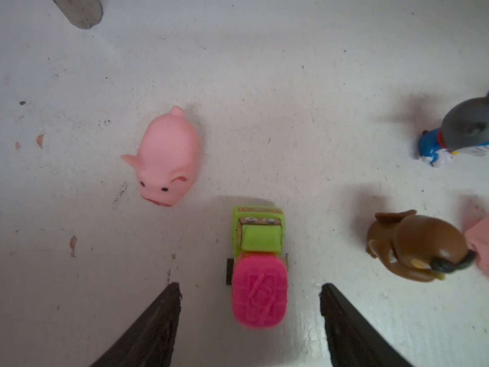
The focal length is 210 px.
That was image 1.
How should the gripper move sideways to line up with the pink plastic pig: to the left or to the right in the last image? left
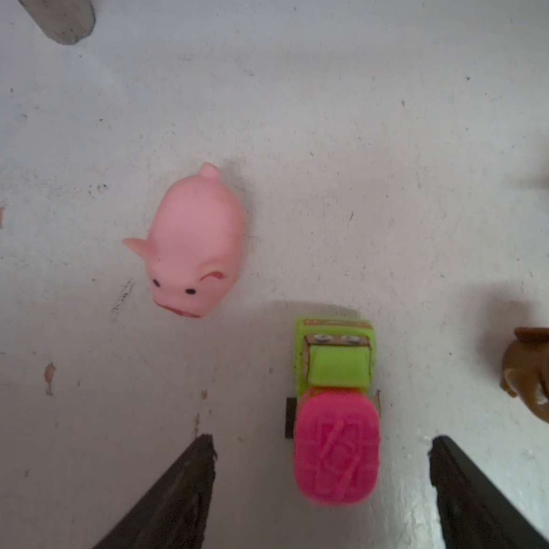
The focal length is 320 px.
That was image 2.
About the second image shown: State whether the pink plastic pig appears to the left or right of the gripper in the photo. left
